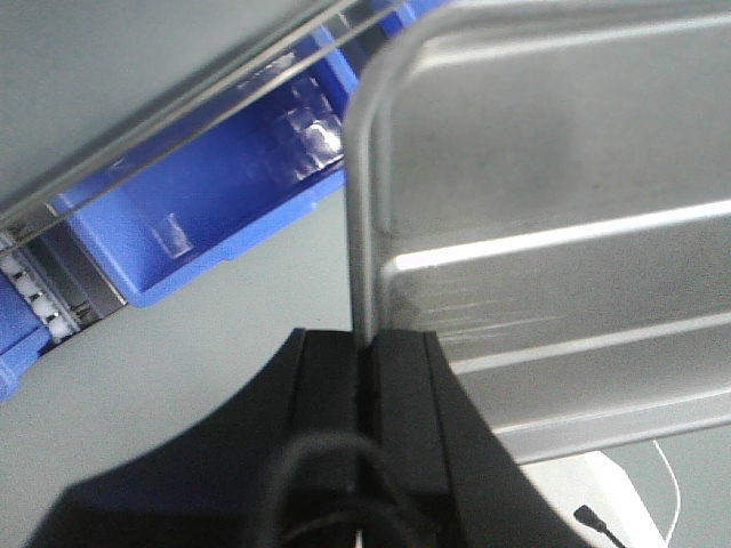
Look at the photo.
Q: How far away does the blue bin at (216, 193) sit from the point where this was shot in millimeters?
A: 844
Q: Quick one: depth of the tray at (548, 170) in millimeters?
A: 148
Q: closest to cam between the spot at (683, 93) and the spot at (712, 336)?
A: spot at (683, 93)
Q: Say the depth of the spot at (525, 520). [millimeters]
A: 63
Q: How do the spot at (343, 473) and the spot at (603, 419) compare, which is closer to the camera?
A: spot at (343, 473)
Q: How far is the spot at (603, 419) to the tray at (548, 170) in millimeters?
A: 88
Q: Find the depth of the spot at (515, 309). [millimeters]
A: 178
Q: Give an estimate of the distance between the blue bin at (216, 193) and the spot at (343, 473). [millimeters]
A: 806
